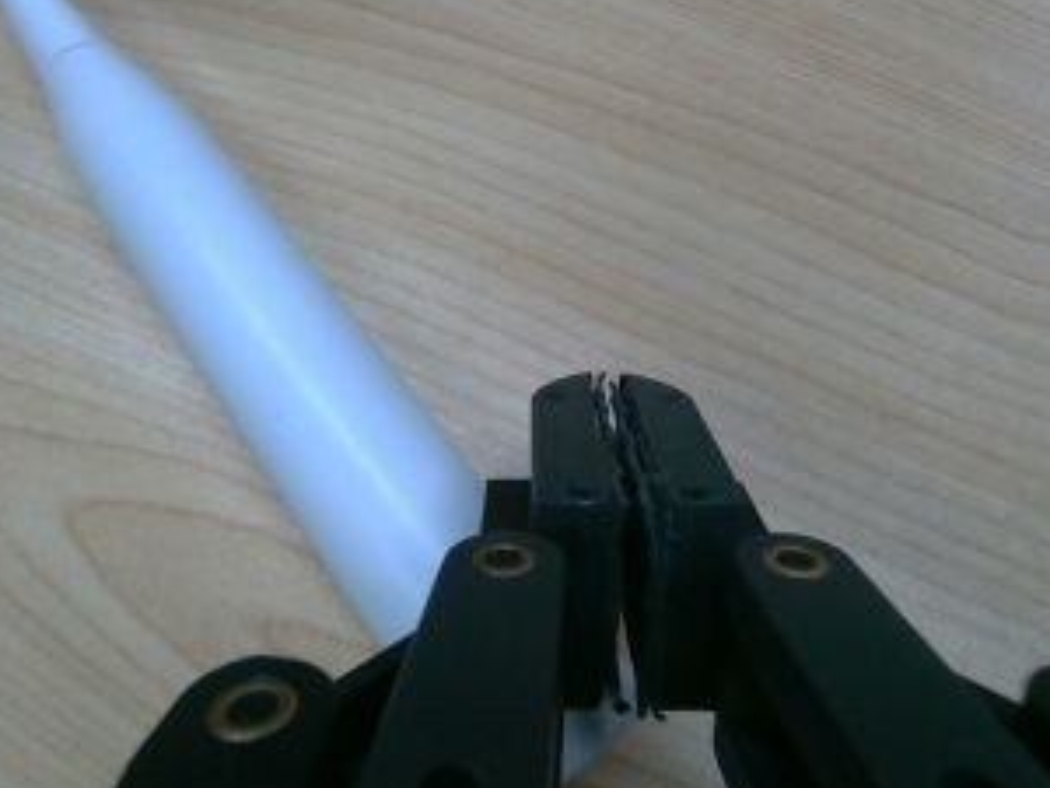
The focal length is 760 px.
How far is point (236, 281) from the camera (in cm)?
12.5
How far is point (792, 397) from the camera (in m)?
0.134
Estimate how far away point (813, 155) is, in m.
0.155
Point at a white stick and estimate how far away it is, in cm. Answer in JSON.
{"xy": [369, 471], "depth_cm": 10.7}
